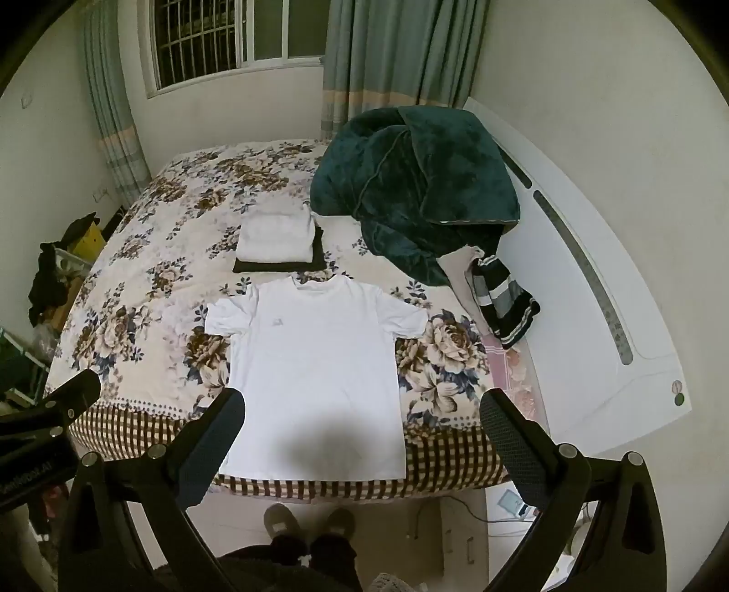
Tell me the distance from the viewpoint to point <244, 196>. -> It's about 1106 millimeters away.
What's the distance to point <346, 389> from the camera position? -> That's 689 millimeters.
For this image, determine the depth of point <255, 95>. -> It's roughly 1336 millimeters from the lens.
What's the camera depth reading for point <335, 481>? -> 560 millimeters from the camera.
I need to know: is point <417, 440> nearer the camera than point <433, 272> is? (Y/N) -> Y
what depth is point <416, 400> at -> It's roughly 687 millimeters from the lens.
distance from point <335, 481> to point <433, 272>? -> Approximately 698 millimeters.
